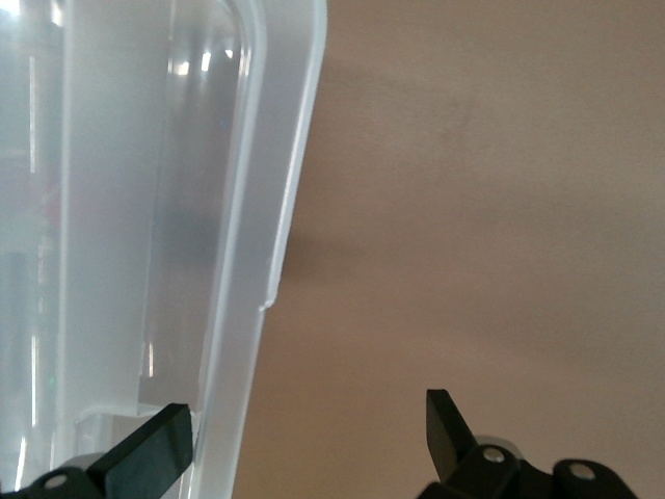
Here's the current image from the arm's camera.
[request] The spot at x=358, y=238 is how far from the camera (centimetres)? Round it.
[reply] 30 centimetres.
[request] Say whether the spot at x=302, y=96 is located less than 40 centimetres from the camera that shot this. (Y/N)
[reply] Y.
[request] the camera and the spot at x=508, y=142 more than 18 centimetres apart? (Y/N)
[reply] Y.
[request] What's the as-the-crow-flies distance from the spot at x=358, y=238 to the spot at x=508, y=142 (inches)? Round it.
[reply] 5 inches.
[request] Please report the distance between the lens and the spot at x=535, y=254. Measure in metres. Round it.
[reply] 0.31 metres.
